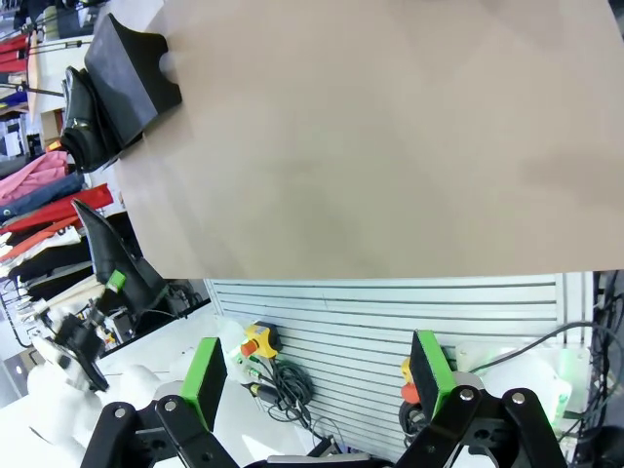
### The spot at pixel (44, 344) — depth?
~45.0 centimeters

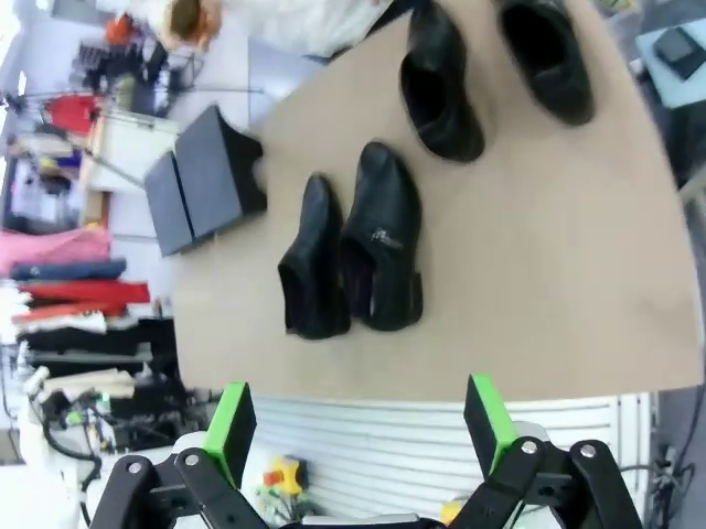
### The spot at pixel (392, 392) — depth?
~56.2 centimeters

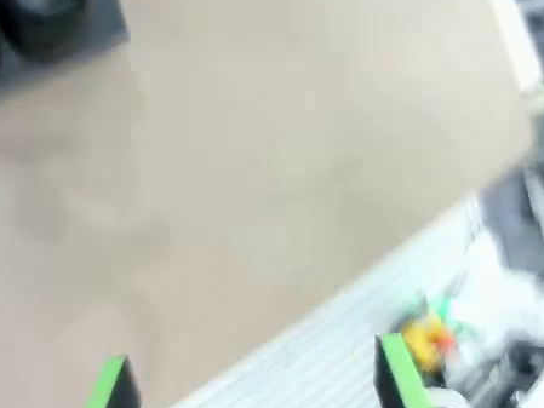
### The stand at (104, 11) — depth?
~32.5 centimeters

